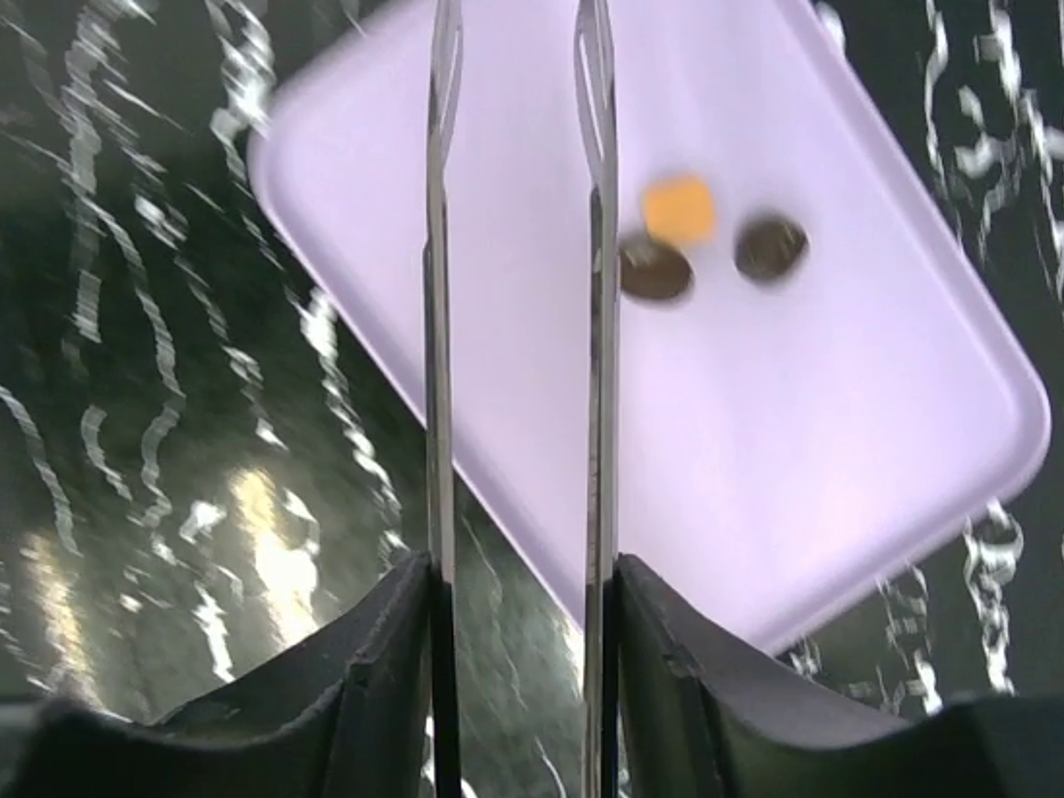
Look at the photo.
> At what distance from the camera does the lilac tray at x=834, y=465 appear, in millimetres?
Depth: 332 mm.
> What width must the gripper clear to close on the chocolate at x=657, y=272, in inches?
roughly 1.1 in
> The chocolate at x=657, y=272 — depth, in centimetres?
Estimated at 30.5 cm.
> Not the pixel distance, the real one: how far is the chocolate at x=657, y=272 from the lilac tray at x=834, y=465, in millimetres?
That's roughly 116 mm.
